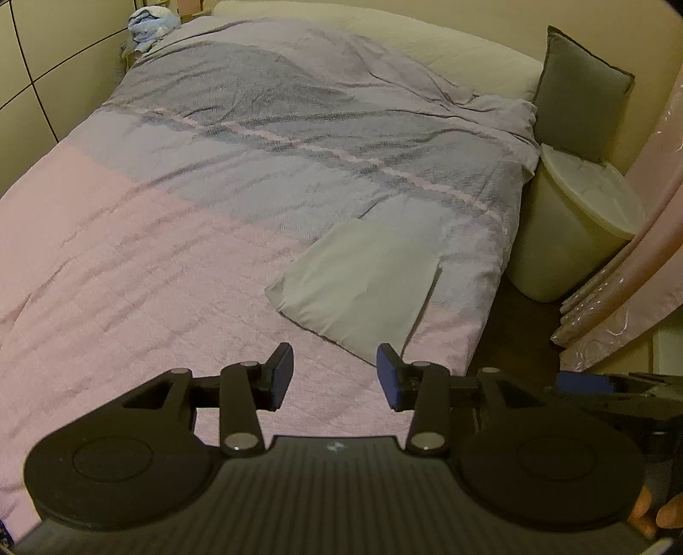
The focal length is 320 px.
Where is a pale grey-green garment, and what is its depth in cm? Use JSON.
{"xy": [358, 283], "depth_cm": 49.0}
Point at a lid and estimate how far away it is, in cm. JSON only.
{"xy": [595, 186], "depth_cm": 75.4}
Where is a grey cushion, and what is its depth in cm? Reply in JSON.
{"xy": [580, 111], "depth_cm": 69.8}
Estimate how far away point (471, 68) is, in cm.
78.3
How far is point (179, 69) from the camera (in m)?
0.778
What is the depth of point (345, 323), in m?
0.456
